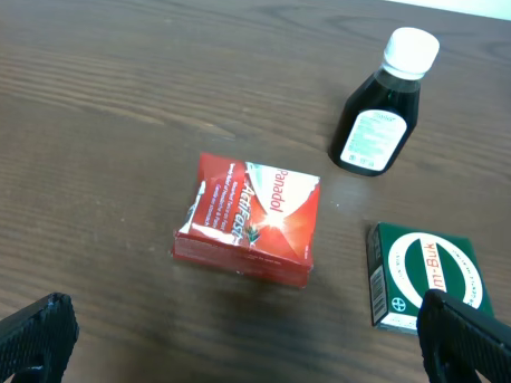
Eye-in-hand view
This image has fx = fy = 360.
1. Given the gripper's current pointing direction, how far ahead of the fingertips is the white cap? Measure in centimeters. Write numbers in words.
seventeen centimetres
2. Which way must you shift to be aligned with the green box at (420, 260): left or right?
right
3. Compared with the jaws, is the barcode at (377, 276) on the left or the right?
right
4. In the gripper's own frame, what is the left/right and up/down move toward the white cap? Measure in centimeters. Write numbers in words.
right by eleven centimetres; up by five centimetres
